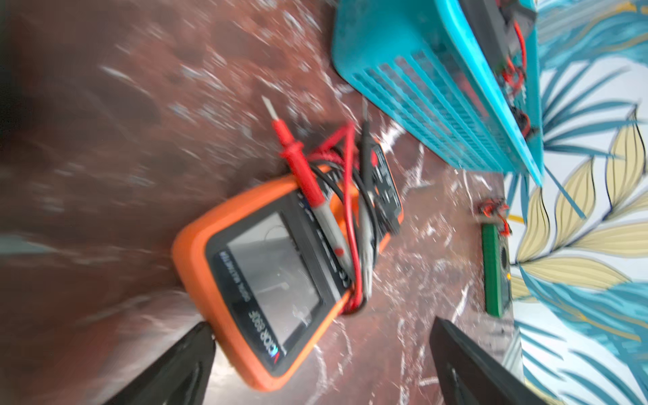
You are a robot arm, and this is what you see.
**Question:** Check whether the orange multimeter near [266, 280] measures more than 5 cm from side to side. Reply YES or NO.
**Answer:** YES

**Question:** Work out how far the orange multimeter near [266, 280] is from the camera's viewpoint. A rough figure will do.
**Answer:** It's 11 cm away.

